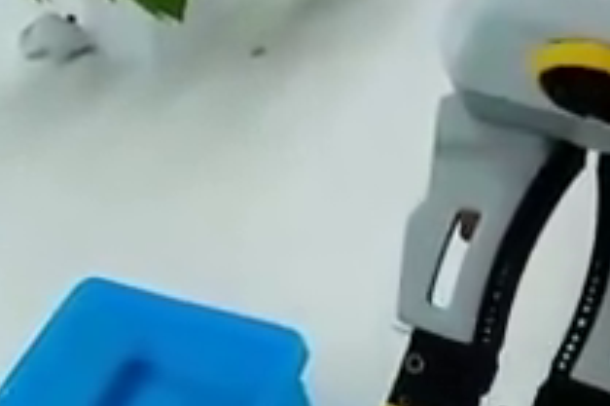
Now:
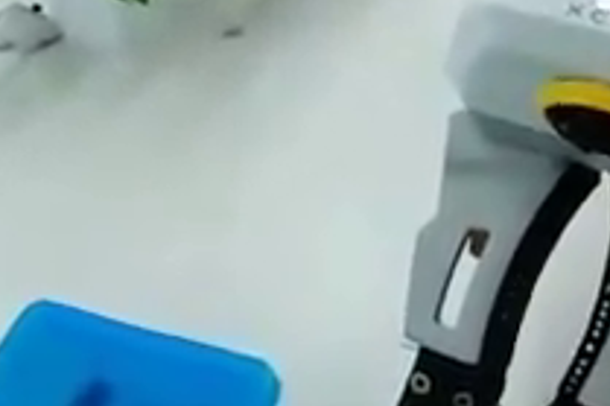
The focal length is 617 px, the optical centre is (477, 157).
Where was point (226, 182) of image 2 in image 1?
[255, 187]
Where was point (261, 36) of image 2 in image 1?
[285, 55]
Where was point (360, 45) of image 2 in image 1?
[379, 68]
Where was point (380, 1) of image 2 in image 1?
[399, 27]
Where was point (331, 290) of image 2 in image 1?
[350, 284]
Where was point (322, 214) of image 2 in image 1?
[343, 218]
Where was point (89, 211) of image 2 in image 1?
[126, 209]
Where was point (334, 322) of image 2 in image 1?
[352, 311]
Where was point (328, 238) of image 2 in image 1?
[348, 239]
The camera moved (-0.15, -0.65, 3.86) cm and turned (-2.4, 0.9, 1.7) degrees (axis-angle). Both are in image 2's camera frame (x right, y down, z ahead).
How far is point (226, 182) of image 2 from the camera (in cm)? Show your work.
Match in image 1: (255, 187)
Lens distortion: too large to triangulate
Depth by eye ≈ 34.8 cm
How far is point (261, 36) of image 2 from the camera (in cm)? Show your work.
Match in image 1: (285, 55)
Lens distortion: too large to triangulate
Depth by eye ≈ 51.0 cm
